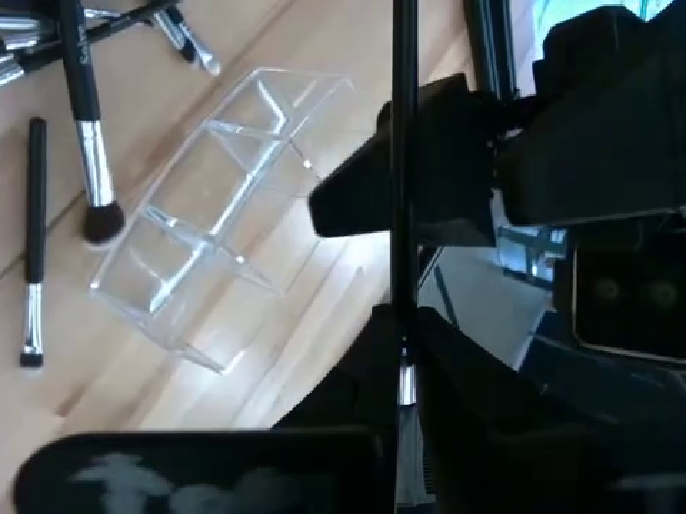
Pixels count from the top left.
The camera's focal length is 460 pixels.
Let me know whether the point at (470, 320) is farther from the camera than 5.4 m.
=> No
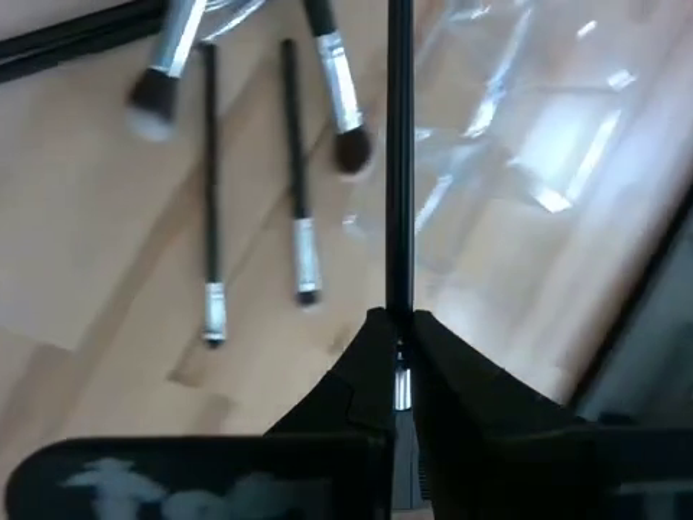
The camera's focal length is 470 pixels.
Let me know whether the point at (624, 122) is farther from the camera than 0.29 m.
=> Yes
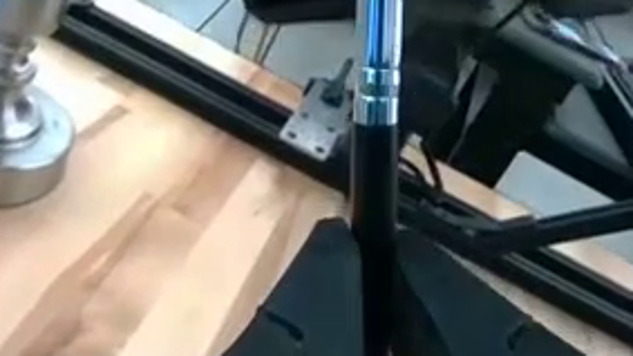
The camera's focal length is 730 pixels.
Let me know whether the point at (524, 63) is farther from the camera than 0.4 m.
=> Yes
